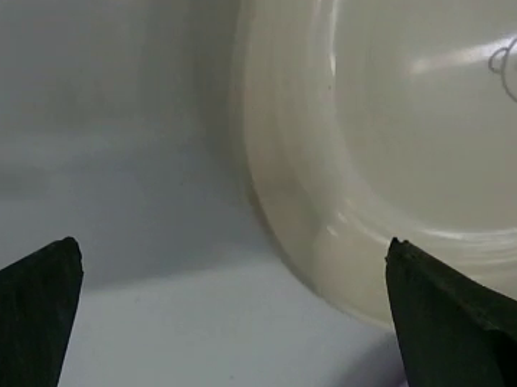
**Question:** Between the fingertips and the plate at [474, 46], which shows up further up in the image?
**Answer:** the plate at [474, 46]

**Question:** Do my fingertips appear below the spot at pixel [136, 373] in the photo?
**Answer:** no

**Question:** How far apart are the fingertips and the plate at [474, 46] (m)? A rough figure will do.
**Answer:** 0.09

